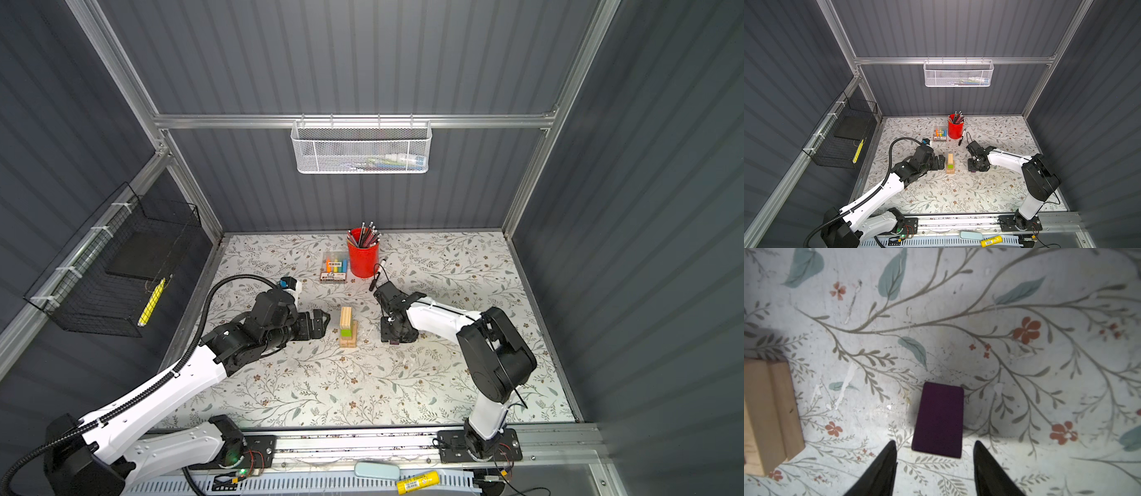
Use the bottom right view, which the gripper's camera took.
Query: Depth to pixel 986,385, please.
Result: 9.8 cm
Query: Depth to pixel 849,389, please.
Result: 10.8 cm
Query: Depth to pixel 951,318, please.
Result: 9.0 cm
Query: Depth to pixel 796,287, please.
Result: 9.4 cm
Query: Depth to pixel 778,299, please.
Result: 9.7 cm
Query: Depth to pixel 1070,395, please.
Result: 9.4 cm
